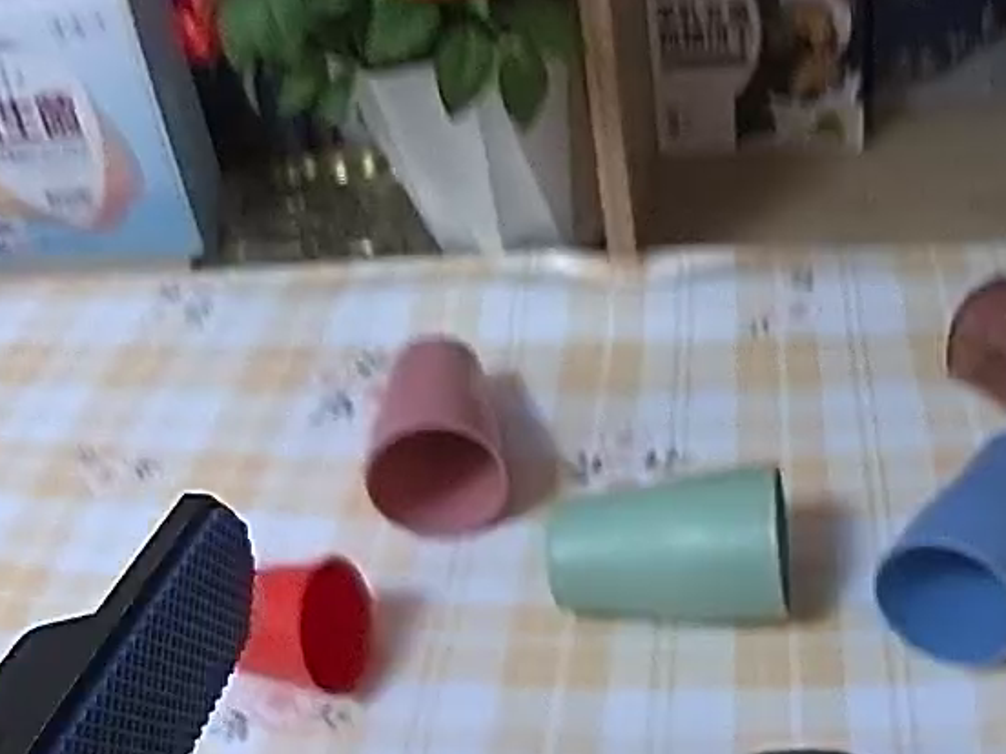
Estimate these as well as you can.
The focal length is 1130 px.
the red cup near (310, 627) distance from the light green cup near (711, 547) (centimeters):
18.0
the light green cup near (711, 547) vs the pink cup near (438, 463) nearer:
light green cup
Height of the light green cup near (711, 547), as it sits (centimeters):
7.1
